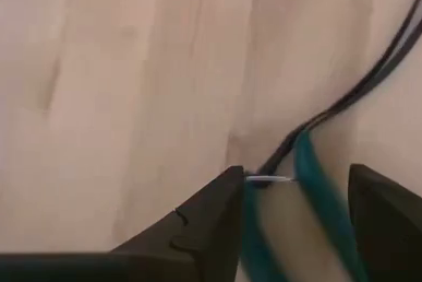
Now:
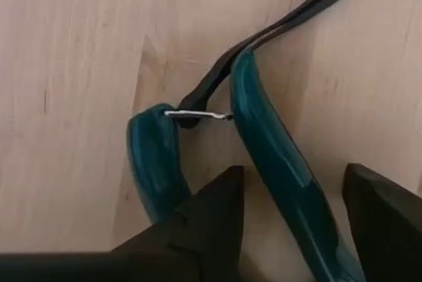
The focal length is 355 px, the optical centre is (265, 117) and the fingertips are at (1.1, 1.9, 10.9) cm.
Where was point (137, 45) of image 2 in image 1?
[226, 130]
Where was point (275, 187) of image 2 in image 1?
[332, 235]
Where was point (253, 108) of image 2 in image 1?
[312, 176]
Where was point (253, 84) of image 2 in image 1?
[310, 155]
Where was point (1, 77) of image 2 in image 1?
[133, 156]
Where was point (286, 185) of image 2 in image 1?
[344, 231]
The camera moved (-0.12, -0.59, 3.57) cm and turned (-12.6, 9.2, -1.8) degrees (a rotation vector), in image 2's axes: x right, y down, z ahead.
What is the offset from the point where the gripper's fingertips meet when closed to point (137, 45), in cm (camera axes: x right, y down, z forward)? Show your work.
Match in image 1: (226, 130)
Lens distortion: small
With the camera's turn undone = (226, 130) rotated by (12.6, -9.2, 1.8) degrees = (166, 48)
Disparity in x = 166 - 137 = 29 px
Pixels from centre = 166 - 265 = -99 px
Depth = (focal length * move right - pixels from centre * move ahead) / disparity = (355 * (-0.12) - (-99) * 3.57) / 29 = (-42.6 - (-353.43)) / 29 = 310.83 / 29 = 10.7 cm
Right of the camera = (x - centre x) * depth / focal length = (137 - 265) * 10.7 / 355 = -3.9 cm
Down from the camera = (y - centre y) * depth / focal length = (45 - 117) * 10.7 / 355 = -2.2 cm
Offset = (right, down, depth) - fingertips = (-3.9, -2.2, 10.7) - (1.1, 1.9, 10.9) = (-5.0, -4.1, -0.2) cm
Is that point where the fingertips would close? no
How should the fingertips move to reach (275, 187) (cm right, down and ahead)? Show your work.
Match in image 1: (332, 235)
Lens distortion: small
With the camera's turn undone = (332, 235) rotated by (12.6, -9.2, 1.8) degrees = (270, 153)
Disparity in y = 153 - 187 = -34 px
Pixels from centre = 153 - 117 = 36 px
Depth = (focal length * move down - pixels from centre * move ahead) / disparity = (355 * (-0.59) - 36 * 3.57) / (-34) = (-209.45 - 128.52) / (-34) = -337.97 / (-34) = 9.9 cm
Right of the camera = (x - centre x) * depth / focal length = (275 - 265) * 9.9 / 355 = 0.3 cm
Down from the camera = (y - centre y) * depth / focal length = (187 - 117) * 9.9 / 355 = 2.0 cm
Offset = (right, down, depth) - fingertips = (0.3, 2.0, 9.9) - (1.1, 1.9, 10.9) = (-0.8, 0.1, -1.0) cm
Is that point where the fingertips would close? yes
